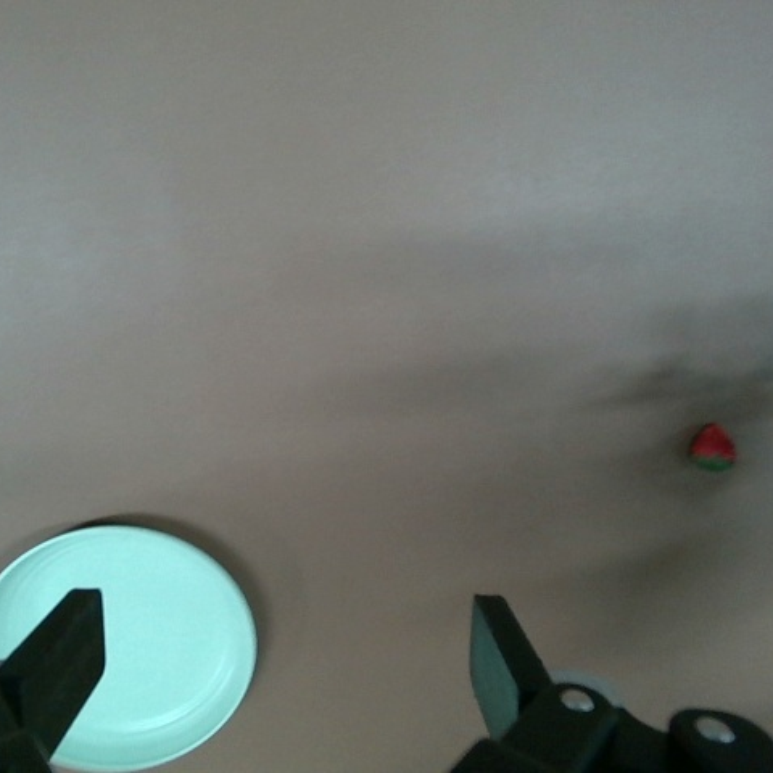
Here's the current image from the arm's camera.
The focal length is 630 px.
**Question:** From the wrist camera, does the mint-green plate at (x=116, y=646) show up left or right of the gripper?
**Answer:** That's left.

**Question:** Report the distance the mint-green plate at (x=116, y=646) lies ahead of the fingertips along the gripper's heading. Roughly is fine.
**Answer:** Still 11 in.

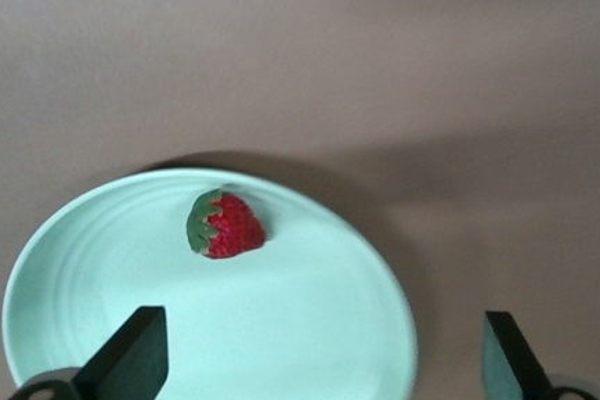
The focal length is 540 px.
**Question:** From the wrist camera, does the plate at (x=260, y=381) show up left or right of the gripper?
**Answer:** That's left.

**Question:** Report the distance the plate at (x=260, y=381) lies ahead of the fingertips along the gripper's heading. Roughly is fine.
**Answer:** Still 5 in.

